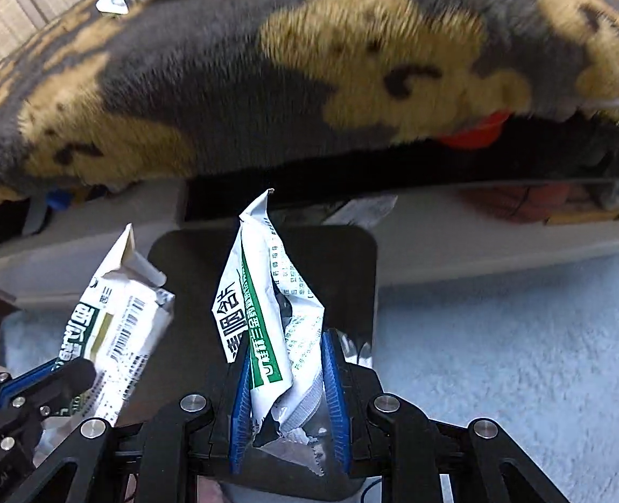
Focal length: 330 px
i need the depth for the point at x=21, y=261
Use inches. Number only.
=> 13.8
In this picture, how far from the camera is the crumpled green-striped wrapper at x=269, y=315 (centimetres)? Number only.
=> 11.0
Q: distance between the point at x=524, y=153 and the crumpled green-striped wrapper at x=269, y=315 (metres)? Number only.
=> 0.303
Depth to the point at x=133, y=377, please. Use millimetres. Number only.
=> 140
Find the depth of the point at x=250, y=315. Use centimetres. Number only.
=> 11.4
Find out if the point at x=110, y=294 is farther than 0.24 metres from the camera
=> No
